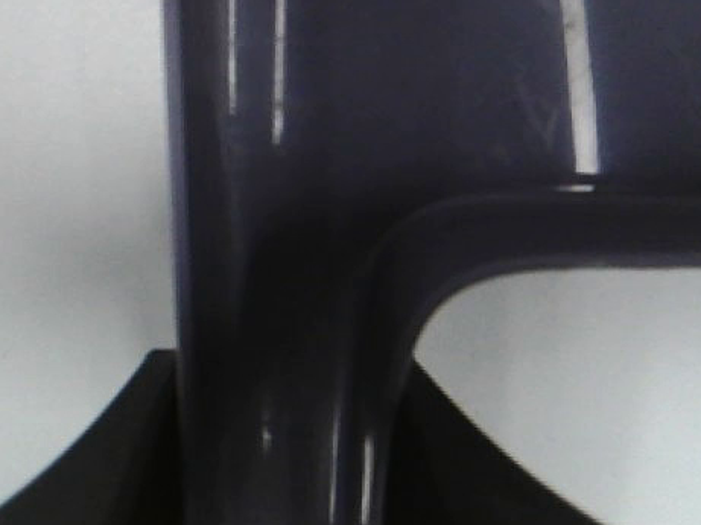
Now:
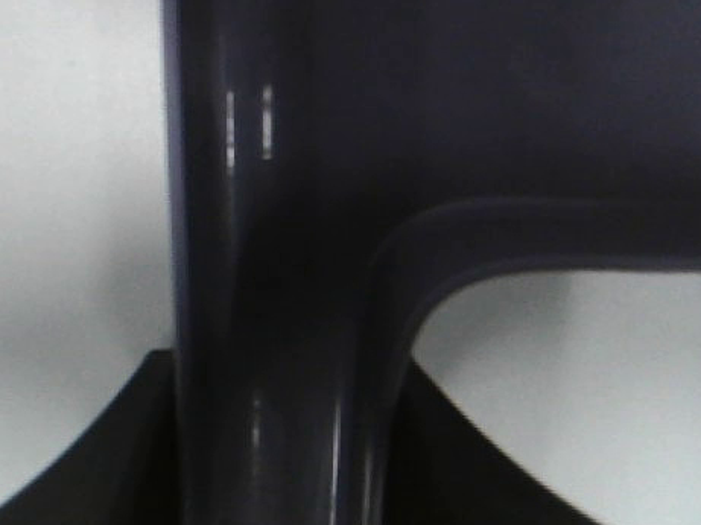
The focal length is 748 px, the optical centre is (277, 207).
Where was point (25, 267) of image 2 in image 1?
[137, 174]
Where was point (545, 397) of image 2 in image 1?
[580, 298]
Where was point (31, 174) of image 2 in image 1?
[147, 93]
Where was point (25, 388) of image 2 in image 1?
[131, 282]
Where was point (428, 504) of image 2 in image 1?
on the gripper
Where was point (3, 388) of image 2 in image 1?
[113, 282]
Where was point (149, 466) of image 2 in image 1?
on the gripper
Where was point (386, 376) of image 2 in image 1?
on the gripper
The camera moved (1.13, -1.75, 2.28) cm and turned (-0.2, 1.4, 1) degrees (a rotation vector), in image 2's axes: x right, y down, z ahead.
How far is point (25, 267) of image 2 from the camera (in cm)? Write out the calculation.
In image 1: (137, 174)
Lens distortion: small
Corrected for the turn = (137, 174) rotated by (0.2, -1.4, -1) degrees = (117, 174)
Disparity in y = 174 − 267 = -93 px
Pixels from centre = 174 − 207 = -33 px
Depth = (focal length × move down − pixels from centre × move ahead) / disparity = (748 × (-1.75) − (-33) × 2.28) / (-93) = (-1309 − (-75.24)) / (-93) = -1233.76 / (-93) = 13.3 cm
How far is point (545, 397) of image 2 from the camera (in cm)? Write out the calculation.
In image 1: (580, 298)
Lens distortion: small
Corrected for the turn = (580, 298) rotated by (0.2, -1.4, -1) degrees = (560, 289)
Disparity in y = 289 − 397 = -108 px
Pixels from centre = 289 − 207 = 82 px
Depth = (focal length × move down − pixels from centre × move ahead) / disparity = (748 × (-1.75) − 82 × 2.28) / (-108) = (-1309 − 186.96) / (-108) = -1495.96 / (-108) = 13.9 cm
